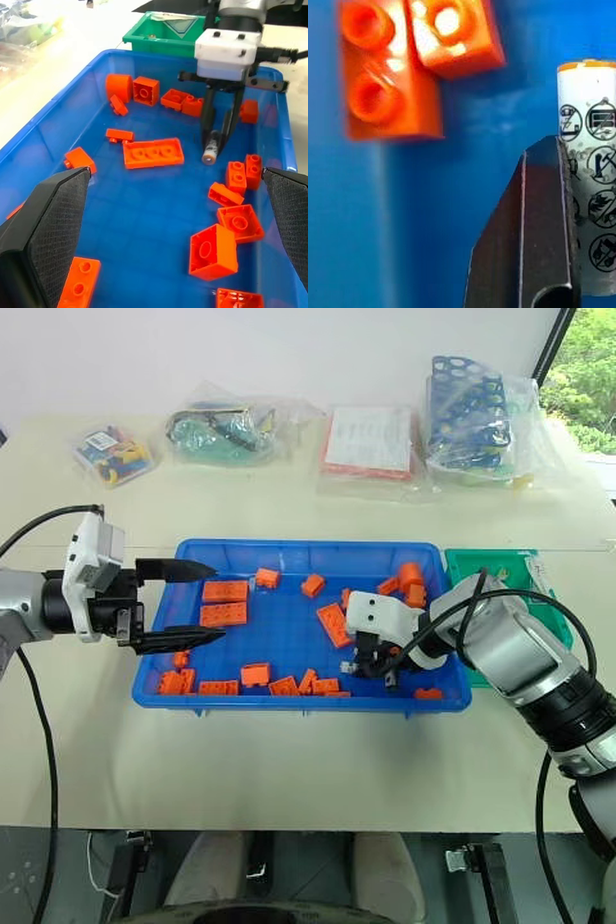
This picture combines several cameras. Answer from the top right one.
Input: What's the camera depth reading for the battery at (591, 175)?
Output: 94 mm, roughly.
Input: Which is nearer to us in this shot, the surface at (608, 22) or the surface at (537, 277)?
Output: The surface at (537, 277) is closer.
Input: distance camera the surface at (491, 175)
Output: Looks like 116 mm.
Input: Any idea how far the surface at (472, 88) is from the battery at (591, 175)?
Output: ~41 mm
Input: Determine the distance from the surface at (383, 99) to the surface at (608, 22).
Output: roughly 60 mm
Input: Guess how far the surface at (383, 99) is from the lens.
Output: 106 mm or so.
